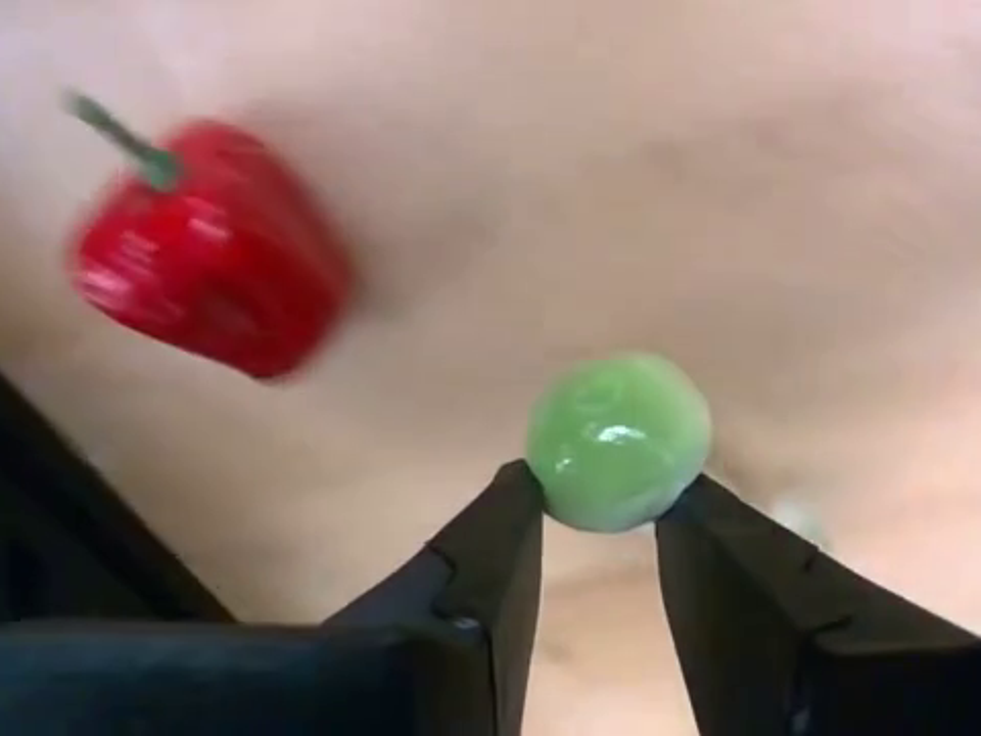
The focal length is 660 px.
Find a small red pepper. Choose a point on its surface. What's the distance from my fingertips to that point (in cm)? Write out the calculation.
Where the fingertips would meet: pixel (578, 491), depth ~ 11.0 cm
Small red pepper: pixel (207, 246), depth ~ 8.6 cm
Forward = object depth - fingertip depth = 8.6 - 11.0 = -2.4 cm
Right of the fingertips ~ -5.0 cm
Down from the fingertips ~ -3.6 cm
Distance = sqrt(forward**2 + right**2 + down**2) = sqrt((-2.4)**2 + (-5.0)**2 + (-3.6)**2) = 6.6 cm
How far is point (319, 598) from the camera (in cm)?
17.3
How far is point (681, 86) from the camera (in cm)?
9.6
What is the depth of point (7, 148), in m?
0.10
